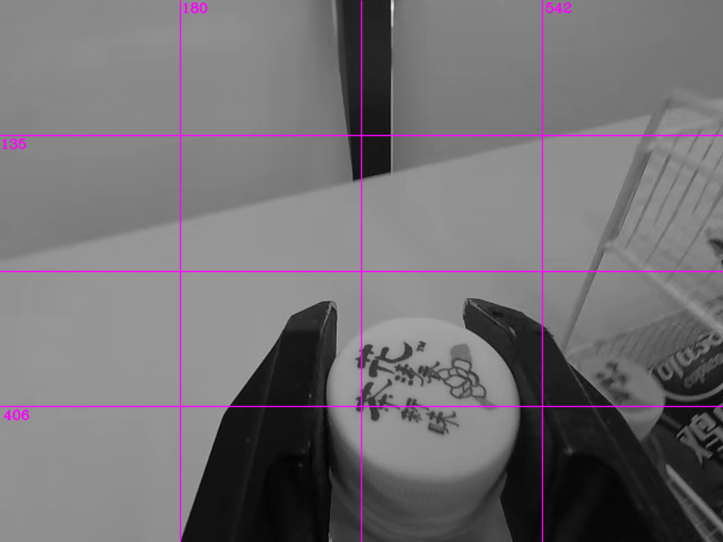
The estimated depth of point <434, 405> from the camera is 3 inches.
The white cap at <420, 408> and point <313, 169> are 27 inches apart.
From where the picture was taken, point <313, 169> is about 28 inches away.
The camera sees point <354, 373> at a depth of 3 inches.
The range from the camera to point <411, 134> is 28 inches.
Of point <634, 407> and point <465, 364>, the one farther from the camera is point <634, 407>.
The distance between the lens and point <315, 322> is 3 inches.
